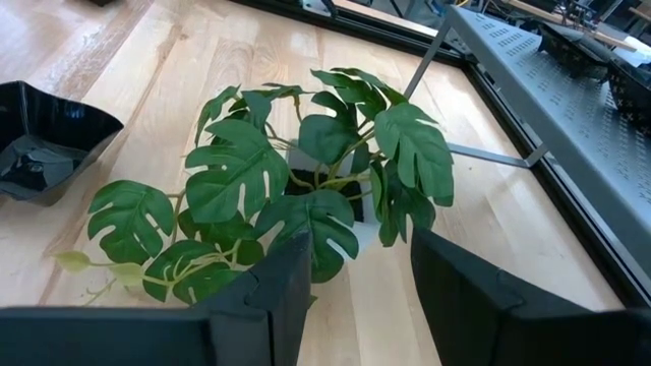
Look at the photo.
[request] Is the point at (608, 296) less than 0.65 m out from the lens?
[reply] yes
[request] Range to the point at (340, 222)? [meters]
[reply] 0.180 m
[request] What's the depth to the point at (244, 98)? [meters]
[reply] 0.201 m
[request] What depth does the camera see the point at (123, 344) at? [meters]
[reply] 0.036 m
